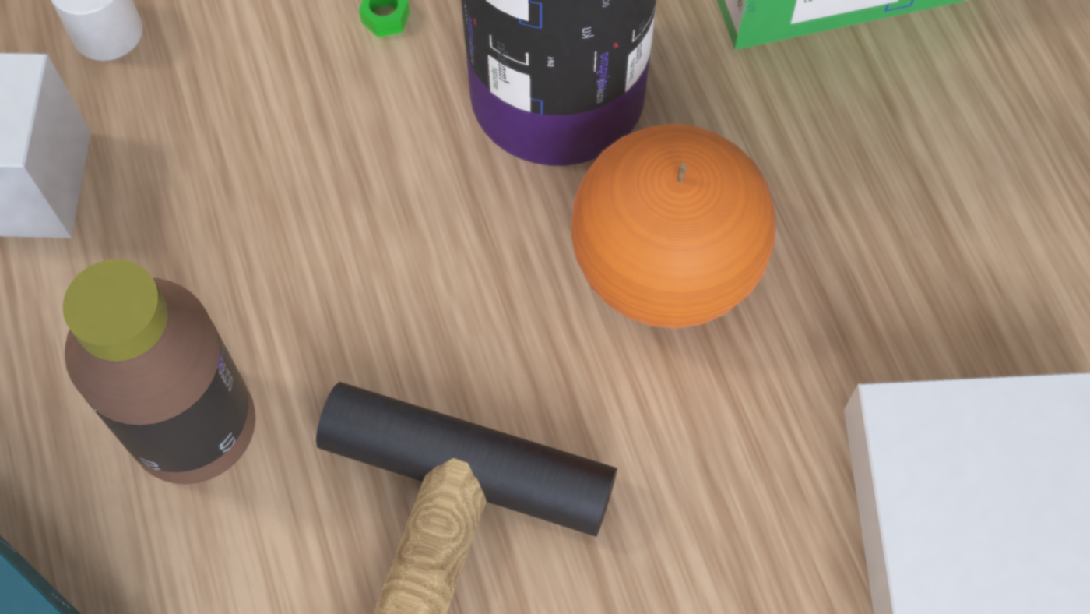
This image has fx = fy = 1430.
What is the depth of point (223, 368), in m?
0.501
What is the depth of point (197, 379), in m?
0.479
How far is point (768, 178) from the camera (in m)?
0.601
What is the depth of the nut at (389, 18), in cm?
60.9
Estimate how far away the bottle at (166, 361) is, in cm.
47.7
